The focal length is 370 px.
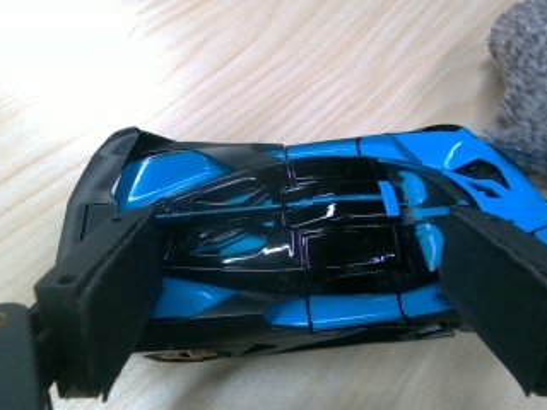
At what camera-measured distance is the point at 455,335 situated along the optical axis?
0.392 ft

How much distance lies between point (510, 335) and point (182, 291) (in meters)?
0.068

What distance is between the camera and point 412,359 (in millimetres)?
116

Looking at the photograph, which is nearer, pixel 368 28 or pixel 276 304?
pixel 276 304

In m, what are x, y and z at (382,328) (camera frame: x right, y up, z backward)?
(0.029, -0.034, -0.101)

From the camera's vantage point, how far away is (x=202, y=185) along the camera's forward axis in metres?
0.101

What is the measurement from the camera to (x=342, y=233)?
0.296 ft

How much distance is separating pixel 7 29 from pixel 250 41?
13.7 cm

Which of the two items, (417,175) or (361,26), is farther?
(361,26)

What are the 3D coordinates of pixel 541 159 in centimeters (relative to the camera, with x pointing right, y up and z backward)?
(9.5, 1.6, -13.3)

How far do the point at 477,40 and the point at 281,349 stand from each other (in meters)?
0.192

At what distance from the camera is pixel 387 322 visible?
99 mm

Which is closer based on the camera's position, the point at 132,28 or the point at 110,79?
the point at 110,79

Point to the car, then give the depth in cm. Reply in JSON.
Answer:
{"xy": [313, 248], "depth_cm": 8.9}

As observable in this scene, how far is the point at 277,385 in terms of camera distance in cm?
11.1

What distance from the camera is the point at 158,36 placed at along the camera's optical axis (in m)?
0.200

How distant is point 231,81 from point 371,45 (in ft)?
0.256

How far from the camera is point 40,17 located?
20.8cm
